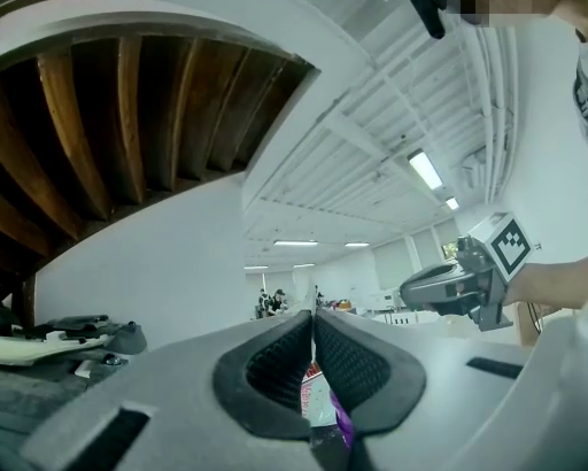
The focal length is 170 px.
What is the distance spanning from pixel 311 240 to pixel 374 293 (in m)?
3.033

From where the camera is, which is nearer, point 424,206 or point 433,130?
point 433,130

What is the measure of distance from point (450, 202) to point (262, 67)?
14.422 ft

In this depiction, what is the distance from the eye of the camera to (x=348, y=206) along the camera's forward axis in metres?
3.190

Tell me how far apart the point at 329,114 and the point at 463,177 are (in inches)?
131.77

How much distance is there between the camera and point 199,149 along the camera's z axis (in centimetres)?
112.0

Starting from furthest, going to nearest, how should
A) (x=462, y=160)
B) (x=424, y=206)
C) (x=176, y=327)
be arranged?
(x=424, y=206) > (x=462, y=160) > (x=176, y=327)

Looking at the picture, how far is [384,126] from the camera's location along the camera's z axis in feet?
4.913

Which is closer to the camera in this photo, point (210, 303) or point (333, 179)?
point (210, 303)

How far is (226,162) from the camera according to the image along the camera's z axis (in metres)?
1.503

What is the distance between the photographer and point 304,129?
1.243 metres

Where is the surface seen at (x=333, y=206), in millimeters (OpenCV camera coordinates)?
(730, -540, 3109)

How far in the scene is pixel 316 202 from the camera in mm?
2947

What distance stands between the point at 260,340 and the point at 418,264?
6235 mm

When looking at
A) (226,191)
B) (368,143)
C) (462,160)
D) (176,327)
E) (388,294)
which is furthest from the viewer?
(388,294)

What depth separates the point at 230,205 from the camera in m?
1.663

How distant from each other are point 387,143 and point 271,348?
2.294 metres

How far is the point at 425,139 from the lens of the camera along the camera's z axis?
1.348 meters

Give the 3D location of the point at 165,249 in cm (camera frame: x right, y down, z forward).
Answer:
(-98.8, 12.1, 119.1)

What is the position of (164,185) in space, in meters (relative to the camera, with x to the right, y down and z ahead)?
(-1.039, -0.383, 1.193)

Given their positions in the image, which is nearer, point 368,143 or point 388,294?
point 368,143

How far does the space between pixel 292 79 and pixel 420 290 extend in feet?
4.662

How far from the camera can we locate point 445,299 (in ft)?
0.584
